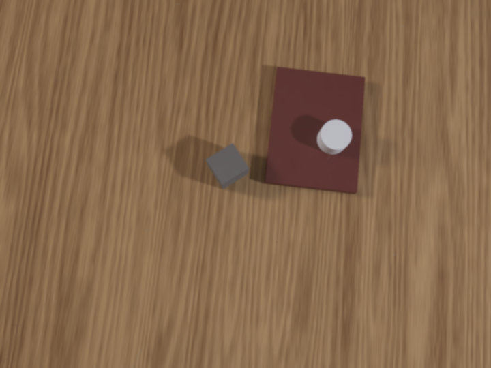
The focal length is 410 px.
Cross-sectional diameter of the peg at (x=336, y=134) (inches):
1.6 inches
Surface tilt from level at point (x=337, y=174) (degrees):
0°
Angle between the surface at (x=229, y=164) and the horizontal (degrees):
0°
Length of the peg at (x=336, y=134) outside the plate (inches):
1.0 inches
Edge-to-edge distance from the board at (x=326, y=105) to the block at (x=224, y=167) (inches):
0.9 inches
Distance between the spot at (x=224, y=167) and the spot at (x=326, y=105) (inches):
6.7 inches
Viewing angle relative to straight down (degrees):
9°
